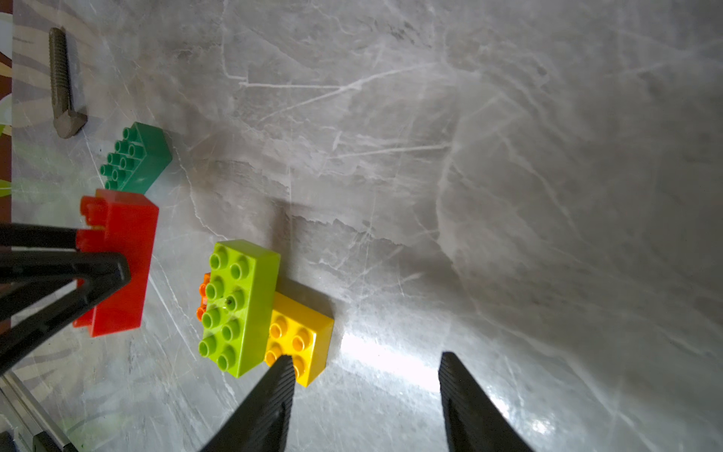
Side of the lime green brick near 244,266 the gripper is on (as seen in the image): right
camera-frame move from the yellow brick near 299,332 to the lime green brick near 244,266: 0.026 m left, 0.036 m up and 0.010 m back
